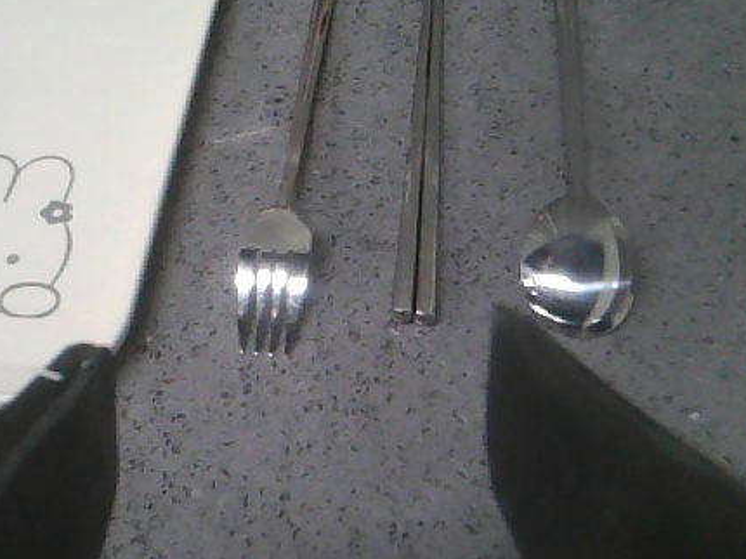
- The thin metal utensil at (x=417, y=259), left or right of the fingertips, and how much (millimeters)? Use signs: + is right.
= 40
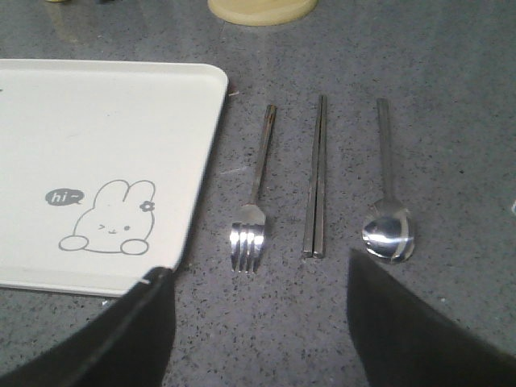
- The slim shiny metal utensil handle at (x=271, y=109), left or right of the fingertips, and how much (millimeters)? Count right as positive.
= 10
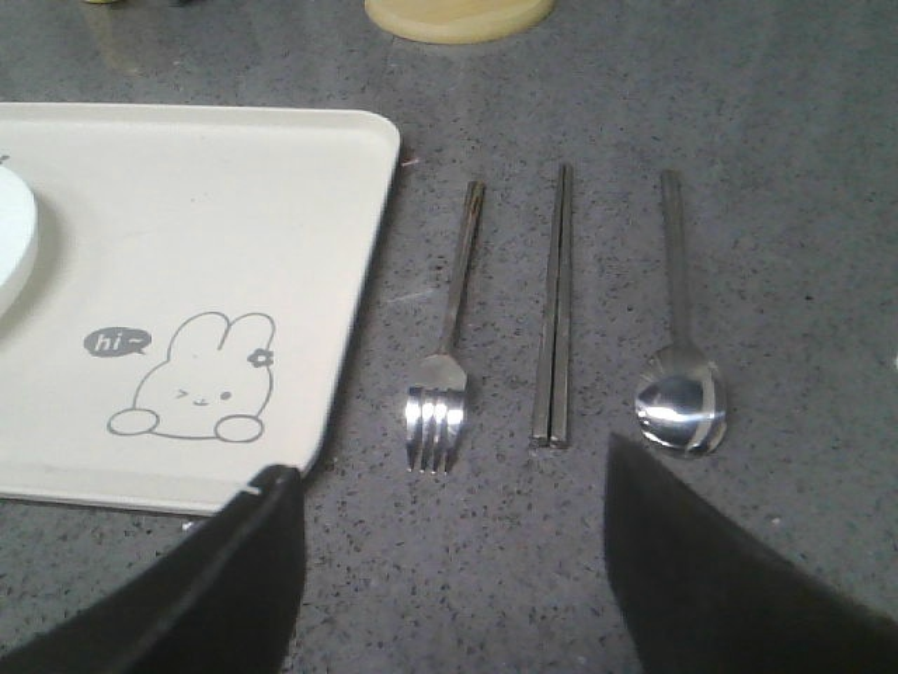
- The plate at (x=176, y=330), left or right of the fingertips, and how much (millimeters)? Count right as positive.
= -132
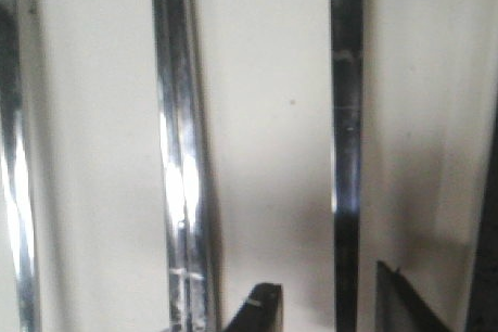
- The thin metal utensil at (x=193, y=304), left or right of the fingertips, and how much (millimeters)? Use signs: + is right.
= -39
